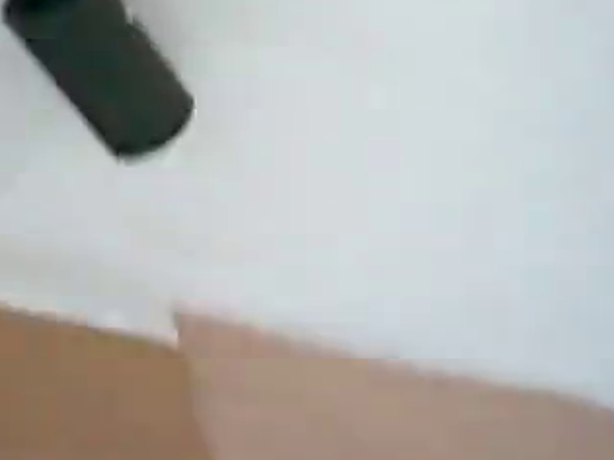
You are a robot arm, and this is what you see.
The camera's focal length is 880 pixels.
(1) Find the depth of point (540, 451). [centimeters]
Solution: 28.8 centimeters.
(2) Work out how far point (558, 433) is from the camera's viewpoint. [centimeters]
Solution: 29.2 centimeters.
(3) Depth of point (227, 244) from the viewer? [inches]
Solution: 12.5 inches.
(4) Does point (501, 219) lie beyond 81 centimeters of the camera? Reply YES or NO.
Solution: NO.
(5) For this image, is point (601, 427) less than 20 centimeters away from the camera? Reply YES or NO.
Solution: NO.
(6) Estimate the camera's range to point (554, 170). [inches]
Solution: 13.0 inches.
